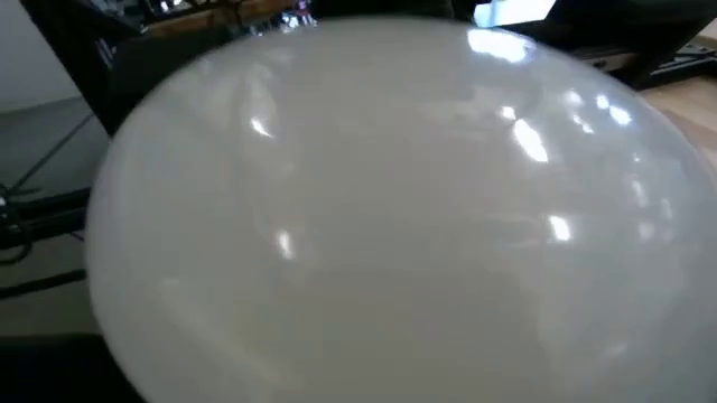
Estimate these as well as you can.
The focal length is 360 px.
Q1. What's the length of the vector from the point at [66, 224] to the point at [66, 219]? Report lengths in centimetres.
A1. 0.7 cm

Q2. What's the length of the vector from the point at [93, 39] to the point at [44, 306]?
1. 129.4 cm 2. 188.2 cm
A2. 1. 129.4 cm

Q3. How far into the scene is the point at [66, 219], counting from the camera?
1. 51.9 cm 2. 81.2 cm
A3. 1. 51.9 cm

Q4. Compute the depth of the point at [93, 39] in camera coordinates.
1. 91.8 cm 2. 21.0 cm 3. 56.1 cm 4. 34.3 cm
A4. 4. 34.3 cm

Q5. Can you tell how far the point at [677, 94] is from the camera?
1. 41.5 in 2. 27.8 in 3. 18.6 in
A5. 3. 18.6 in

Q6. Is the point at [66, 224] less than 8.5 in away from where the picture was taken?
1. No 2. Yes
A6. 1. No

